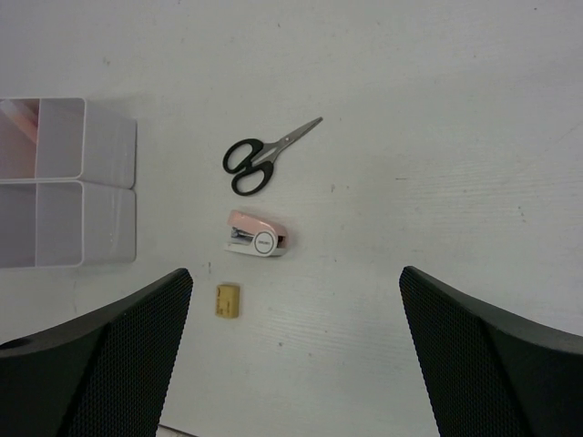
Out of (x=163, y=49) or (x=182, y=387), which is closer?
(x=182, y=387)

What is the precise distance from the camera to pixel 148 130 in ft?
1.46

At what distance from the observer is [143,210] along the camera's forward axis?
0.44 m

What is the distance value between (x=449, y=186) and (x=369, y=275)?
10.1 cm

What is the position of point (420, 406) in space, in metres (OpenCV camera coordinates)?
(0.100, 0.150, 0.292)

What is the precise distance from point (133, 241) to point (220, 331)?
0.535 ft

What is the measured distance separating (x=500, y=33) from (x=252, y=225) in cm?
26.3

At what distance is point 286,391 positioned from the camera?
0.34 m

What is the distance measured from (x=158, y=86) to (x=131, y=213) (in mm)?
161

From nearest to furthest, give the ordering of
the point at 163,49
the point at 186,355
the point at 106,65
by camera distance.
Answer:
the point at 186,355, the point at 163,49, the point at 106,65

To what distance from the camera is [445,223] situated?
0.957 feet

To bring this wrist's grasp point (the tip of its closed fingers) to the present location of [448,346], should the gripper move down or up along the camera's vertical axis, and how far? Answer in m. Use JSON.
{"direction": "down", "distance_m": 0.017}

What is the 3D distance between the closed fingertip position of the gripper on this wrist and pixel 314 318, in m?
0.20

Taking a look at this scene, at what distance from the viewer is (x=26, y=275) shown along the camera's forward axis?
1.784 ft

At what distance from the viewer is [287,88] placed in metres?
0.36

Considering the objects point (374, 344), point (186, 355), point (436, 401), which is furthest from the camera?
point (186, 355)

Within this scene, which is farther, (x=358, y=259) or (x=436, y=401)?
(x=358, y=259)

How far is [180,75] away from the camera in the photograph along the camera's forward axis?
0.43 metres

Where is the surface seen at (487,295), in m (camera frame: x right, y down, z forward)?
(0.147, 0.055, 0.276)

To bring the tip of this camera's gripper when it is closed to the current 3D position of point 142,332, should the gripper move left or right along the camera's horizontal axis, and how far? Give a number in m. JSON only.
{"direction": "left", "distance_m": 0.043}

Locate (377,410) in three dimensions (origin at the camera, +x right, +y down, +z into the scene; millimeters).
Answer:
(68, 161, 307)

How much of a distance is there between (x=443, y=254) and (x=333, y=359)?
135mm

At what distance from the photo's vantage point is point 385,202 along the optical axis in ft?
1.03

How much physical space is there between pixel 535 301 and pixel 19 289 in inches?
26.52

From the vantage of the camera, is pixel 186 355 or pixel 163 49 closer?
pixel 186 355

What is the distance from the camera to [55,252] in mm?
395

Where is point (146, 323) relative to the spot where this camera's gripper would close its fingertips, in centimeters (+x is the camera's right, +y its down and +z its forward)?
(-4.3, 1.1, -4.6)
